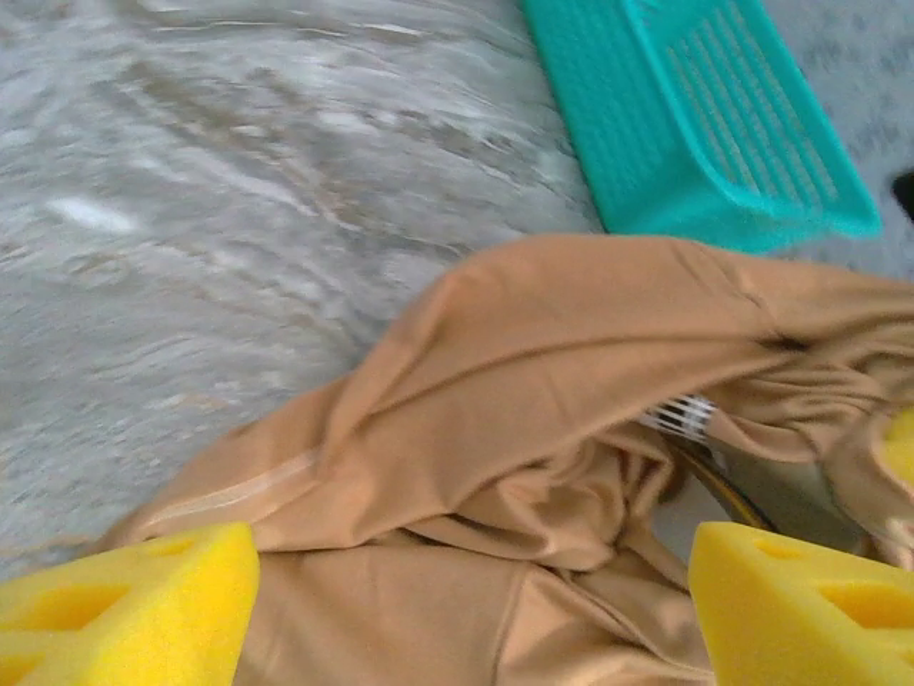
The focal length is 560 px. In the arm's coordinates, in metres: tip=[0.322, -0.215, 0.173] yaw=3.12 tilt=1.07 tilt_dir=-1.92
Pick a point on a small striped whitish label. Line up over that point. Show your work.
Small striped whitish label: at (683, 416)
Spot straight below the gripper: (275, 614)
Error right in the picture ≈ 0.119 m
Error up in the picture ≈ 0.068 m
Picture right, in the arm's axes = (cos(yaw), sin(yaw)) = (cos(3.12), sin(3.12)) = (-1.000, 0.022)
Picture up, in the arm's axes = (-sin(yaw), cos(yaw)) = (-0.022, -1.000)
Move = error right × picture right + error up × picture up = 0.119 × (-1.000, 0.022) + 0.068 × (-0.022, -1.000) = (-0.120, -0.065) m
Target = tip + move = (0.322, -0.215) + (-0.120, -0.065) = (0.202, -0.280) m
Distance to move = √((-0.120)² + (-0.065)²) = 0.136 m
Lined up already (within 0.02 m)? 0.136 ≥ 0.02, so no
